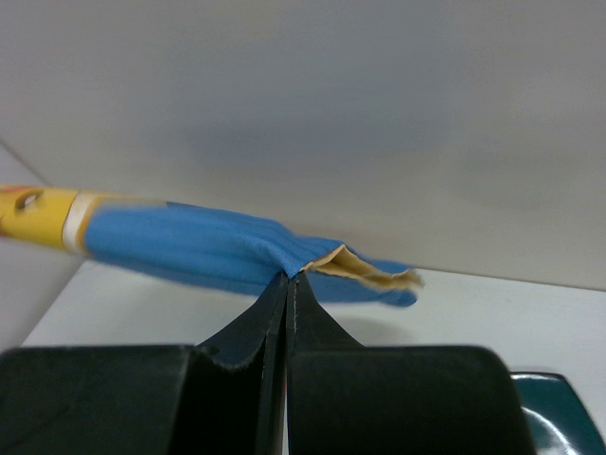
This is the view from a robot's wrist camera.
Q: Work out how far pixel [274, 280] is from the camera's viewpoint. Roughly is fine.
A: 13 centimeters
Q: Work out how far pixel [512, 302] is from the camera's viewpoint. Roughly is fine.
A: 55 centimeters
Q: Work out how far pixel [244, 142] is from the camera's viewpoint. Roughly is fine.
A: 51 centimeters
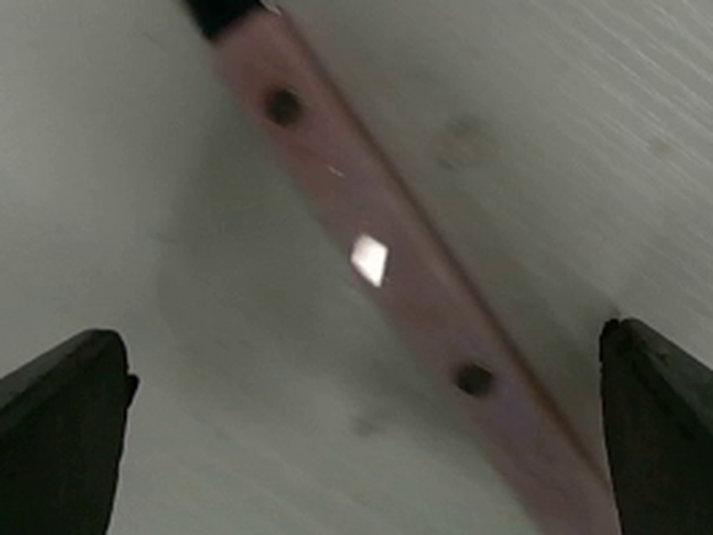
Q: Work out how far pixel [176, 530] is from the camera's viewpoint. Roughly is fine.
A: 18 centimeters
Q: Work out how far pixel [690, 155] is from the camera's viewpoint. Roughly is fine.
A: 14 centimeters
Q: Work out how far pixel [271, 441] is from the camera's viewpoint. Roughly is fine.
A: 17 centimeters
